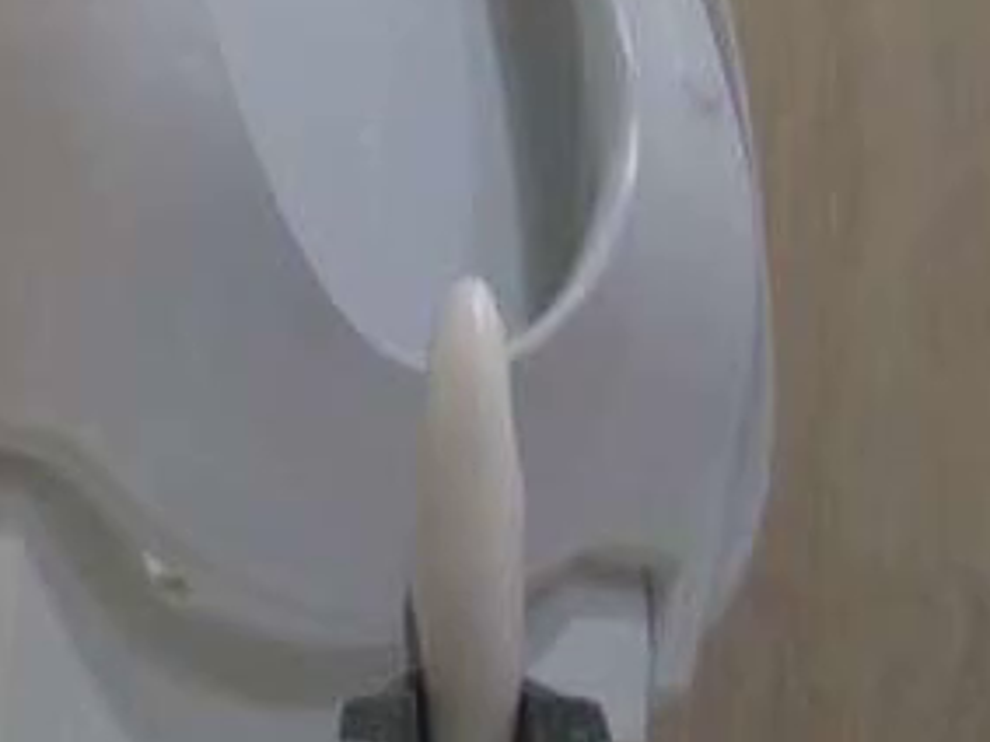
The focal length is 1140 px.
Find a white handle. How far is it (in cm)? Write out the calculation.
Pixel: (467, 446)
Endpoints: (414, 568), (522, 568)
Size in the image = 522 - 414 = 108 px
True size ~ 1.9 cm
Distance from the camera = focal length * true size / size in the image = 1140 * 1.9 / 108 = 20.1 cm
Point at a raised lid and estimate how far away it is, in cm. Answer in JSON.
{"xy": [313, 117], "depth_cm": 41.9}
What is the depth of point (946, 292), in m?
0.730
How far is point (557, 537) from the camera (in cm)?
41.4
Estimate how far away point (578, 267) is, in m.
0.412
